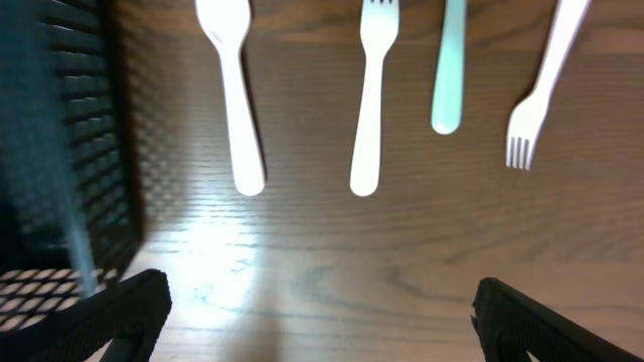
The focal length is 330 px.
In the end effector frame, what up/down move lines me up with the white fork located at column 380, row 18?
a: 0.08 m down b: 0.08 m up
b
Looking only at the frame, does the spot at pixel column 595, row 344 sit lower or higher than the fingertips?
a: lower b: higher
a
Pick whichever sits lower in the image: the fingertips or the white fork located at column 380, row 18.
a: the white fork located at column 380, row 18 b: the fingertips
b
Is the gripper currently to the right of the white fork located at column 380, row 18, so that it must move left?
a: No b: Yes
a
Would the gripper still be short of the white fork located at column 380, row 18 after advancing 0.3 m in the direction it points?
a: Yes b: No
b
